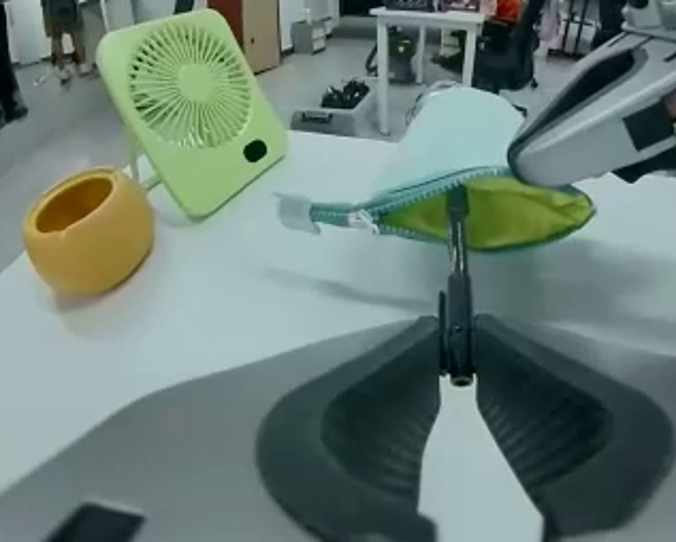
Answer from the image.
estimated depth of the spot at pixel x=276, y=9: 271 cm
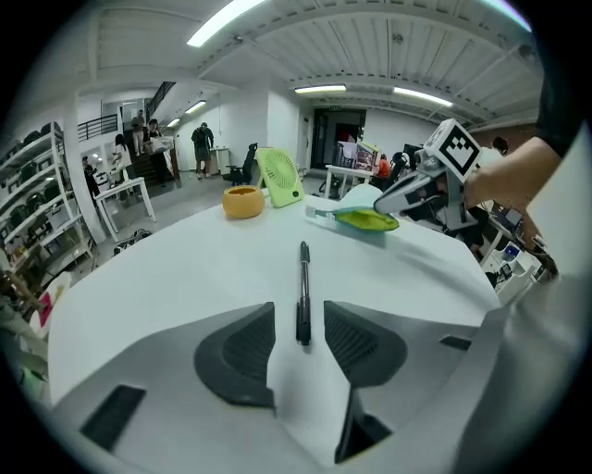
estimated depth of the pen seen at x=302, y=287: 15 cm
